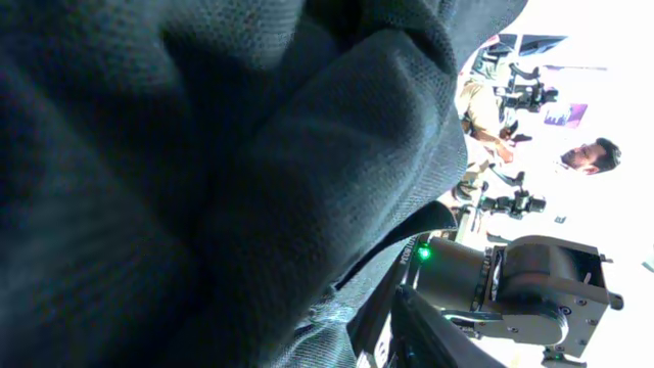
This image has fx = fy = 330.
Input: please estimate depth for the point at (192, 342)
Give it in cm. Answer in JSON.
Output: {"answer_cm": 6.0}
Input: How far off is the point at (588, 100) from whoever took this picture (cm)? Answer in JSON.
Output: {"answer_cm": 206.9}
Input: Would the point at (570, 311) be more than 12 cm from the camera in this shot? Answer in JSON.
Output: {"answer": true}
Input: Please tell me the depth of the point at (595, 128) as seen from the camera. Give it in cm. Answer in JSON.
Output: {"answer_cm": 203.4}
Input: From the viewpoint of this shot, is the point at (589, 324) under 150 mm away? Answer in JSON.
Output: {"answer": false}
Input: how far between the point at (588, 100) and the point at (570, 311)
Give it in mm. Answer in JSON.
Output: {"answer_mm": 2412}
